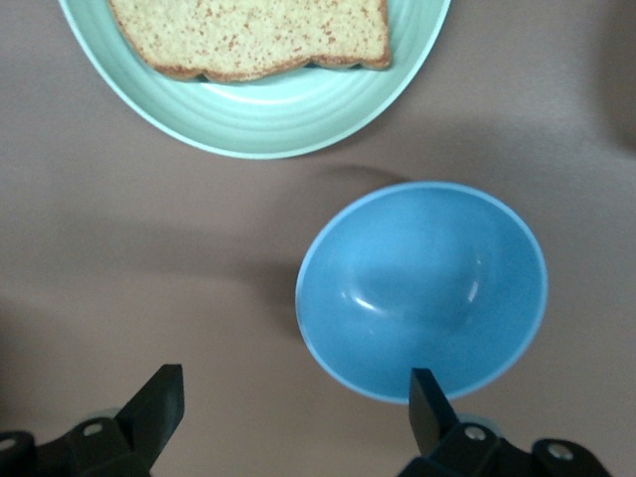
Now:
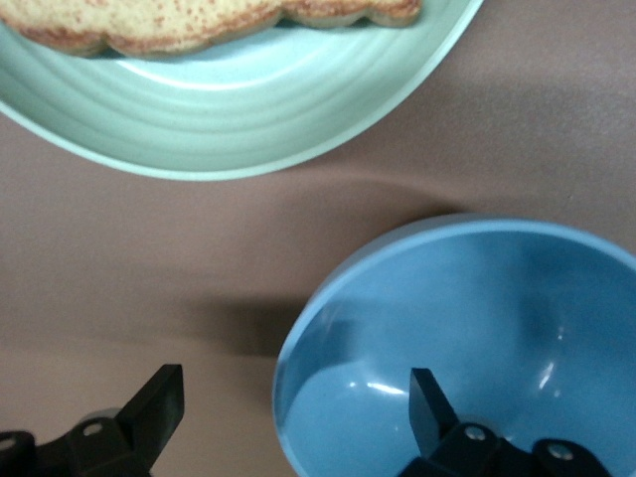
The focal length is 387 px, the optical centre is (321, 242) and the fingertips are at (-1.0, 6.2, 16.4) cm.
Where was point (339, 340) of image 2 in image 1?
[334, 269]
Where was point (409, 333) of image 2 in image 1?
[380, 262]
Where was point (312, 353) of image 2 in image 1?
[317, 275]
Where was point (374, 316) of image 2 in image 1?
[354, 248]
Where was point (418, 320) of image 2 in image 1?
[385, 252]
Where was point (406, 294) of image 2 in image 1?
[374, 232]
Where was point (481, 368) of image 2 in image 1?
[431, 289]
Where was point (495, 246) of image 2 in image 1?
[426, 198]
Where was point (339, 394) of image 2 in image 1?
[335, 306]
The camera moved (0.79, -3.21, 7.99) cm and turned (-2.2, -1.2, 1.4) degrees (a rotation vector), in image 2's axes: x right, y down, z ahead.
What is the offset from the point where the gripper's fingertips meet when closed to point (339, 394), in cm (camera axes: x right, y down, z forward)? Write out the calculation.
Match in image 1: (335, 306)
Lens distortion: small
Without the rotation = (335, 306) rotated by (2.2, 1.2, -1.4) degrees = (344, 290)
Disparity in y = 290 - 394 = -104 px
Pixels from centre = 290 - 242 = 48 px
Depth = (focal length * move down - pixels from centre * move ahead) / disparity = (387 * (-3.21) - 48 * 7.99) / (-104) = (-1242.27 - 383.52) / (-104) = -1625.79 / (-104) = 15.6 cm
Right of the camera = (x - centre x) * depth / focal length = (339 - 321) * 15.6 / 387 = 0.7 cm
Down from the camera = (y - centre y) * depth / focal length = (394 - 242) * 15.6 / 387 = 6.1 cm
Offset = (right, down, depth) - fingertips = (0.7, 6.1, 15.6) - (-1.0, 6.2, 16.4) = (1.7, -0.1, -0.8) cm
Is that point where the fingertips would close? yes
